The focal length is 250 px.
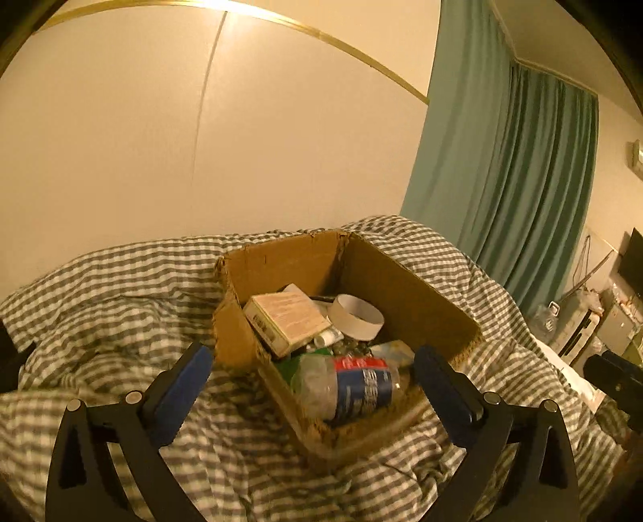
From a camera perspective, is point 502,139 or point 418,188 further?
point 502,139

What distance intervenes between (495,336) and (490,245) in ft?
6.18

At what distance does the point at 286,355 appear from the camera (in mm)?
268

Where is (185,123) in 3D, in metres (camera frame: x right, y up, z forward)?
(-0.226, 0.265, 0.334)

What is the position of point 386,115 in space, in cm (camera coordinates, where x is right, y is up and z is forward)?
(20.5, 44.7, 57.0)

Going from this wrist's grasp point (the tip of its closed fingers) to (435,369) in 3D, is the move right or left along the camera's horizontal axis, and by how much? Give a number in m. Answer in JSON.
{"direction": "right", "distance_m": 0.050}

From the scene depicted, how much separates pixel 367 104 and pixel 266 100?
0.29 meters

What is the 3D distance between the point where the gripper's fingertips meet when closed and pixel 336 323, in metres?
0.23

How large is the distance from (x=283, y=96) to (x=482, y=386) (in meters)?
0.67

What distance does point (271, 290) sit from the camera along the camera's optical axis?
1.297ft

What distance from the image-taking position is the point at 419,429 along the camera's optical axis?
0.921ft

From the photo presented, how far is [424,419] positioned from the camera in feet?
0.98

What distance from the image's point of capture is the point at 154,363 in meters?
0.25

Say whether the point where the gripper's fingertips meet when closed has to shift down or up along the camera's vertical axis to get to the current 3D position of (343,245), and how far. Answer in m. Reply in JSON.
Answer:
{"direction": "up", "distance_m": 0.083}

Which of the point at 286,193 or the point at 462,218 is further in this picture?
the point at 462,218

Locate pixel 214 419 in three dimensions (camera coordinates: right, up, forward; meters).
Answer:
(-0.117, -0.173, 0.237)

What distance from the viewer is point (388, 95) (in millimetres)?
536

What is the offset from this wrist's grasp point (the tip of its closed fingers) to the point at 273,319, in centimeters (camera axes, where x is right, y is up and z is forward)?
(-4.4, -1.7, 14.0)

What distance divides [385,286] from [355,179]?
0.38 m

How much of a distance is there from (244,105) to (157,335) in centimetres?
42.0

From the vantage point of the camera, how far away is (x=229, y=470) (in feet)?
0.64

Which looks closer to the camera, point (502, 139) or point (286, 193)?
point (286, 193)

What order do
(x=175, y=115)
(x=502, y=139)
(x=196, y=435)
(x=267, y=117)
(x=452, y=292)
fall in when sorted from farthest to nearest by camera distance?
(x=502, y=139) > (x=452, y=292) > (x=267, y=117) > (x=175, y=115) > (x=196, y=435)

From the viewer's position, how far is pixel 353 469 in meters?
0.23

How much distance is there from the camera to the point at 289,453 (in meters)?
0.24

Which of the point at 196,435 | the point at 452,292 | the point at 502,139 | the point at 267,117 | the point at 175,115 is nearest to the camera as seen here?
the point at 196,435

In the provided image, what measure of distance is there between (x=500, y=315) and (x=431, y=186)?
2.549 ft
